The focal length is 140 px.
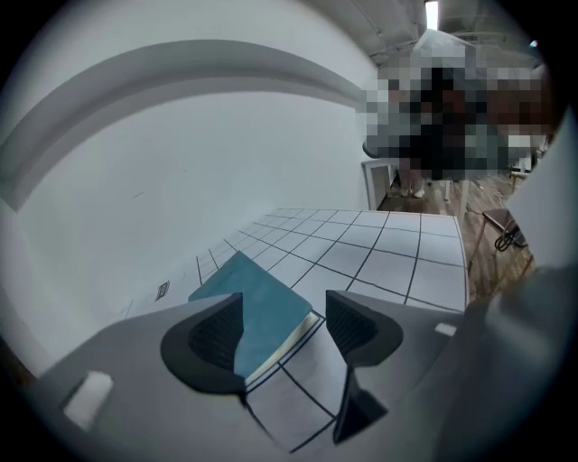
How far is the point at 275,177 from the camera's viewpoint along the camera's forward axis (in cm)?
59.9

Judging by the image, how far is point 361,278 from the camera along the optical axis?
0.16 m

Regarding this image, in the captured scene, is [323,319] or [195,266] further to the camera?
[195,266]

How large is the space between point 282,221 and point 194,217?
30.1cm

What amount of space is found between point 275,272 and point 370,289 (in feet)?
0.50

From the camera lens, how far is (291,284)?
196 millimetres

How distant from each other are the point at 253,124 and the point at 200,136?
0.23 meters

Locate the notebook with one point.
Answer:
[257,302]

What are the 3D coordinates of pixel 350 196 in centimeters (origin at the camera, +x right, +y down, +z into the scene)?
(53.2, -27.6, 107.1)

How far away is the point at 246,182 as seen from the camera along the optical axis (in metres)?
0.51

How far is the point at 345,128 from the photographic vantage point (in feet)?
3.04

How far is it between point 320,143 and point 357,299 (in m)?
0.91

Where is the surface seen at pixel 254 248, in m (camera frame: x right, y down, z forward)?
(-0.085, 0.050, 0.339)

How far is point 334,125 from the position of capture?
0.83m

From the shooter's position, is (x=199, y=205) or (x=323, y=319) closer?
(x=323, y=319)

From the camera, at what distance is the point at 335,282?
171 mm

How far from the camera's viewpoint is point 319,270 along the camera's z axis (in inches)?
7.97
